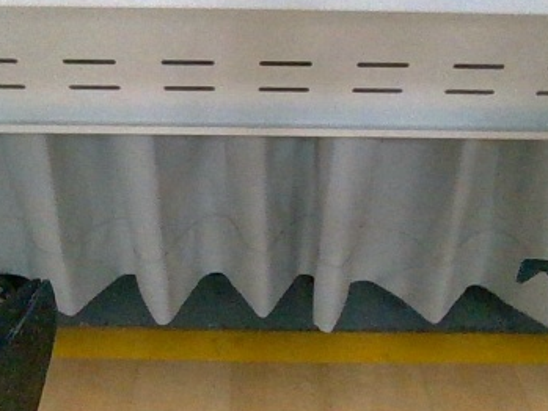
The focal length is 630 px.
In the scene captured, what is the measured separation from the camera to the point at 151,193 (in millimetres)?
741

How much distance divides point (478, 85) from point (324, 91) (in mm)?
143

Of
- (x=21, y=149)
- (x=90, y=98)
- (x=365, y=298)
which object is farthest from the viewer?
(x=365, y=298)

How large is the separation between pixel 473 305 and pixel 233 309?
0.32 meters

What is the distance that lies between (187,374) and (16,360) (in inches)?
28.10

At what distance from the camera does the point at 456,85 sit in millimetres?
582

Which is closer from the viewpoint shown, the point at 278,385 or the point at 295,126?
the point at 295,126

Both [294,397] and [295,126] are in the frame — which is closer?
[295,126]

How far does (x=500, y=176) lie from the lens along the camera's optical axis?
2.526 ft

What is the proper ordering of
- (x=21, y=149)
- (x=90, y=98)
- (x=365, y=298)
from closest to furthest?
(x=90, y=98)
(x=21, y=149)
(x=365, y=298)

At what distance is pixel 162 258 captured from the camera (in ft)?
2.47

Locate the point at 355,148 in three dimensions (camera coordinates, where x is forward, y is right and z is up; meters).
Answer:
(0.704, 0.091, 0.065)

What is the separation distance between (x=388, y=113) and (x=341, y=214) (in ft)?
0.63

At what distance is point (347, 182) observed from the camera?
735 mm

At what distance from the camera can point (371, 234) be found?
32.11 inches

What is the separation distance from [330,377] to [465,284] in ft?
0.70

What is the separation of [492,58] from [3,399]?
0.55 m

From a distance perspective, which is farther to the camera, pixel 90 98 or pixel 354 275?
pixel 354 275

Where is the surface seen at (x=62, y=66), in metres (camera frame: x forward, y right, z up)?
(0.547, -0.191, 0.125)

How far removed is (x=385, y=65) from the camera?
0.56m

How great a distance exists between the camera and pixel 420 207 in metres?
0.80

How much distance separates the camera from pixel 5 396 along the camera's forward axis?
0.08 m

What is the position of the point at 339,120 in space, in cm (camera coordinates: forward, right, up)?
(59.9, 6.3, 8.2)
